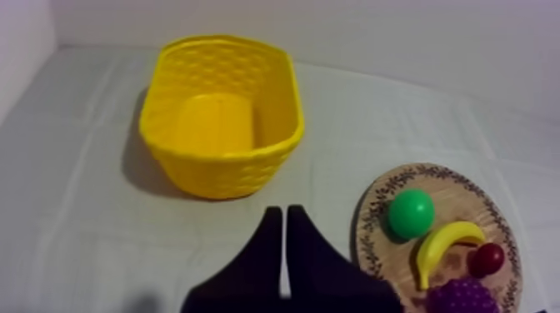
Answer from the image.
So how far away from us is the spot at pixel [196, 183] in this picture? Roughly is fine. 0.37 m
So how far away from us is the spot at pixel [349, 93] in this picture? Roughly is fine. 0.63 m
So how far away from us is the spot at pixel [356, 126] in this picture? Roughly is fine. 0.57 m
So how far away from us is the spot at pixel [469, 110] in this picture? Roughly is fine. 0.69 m
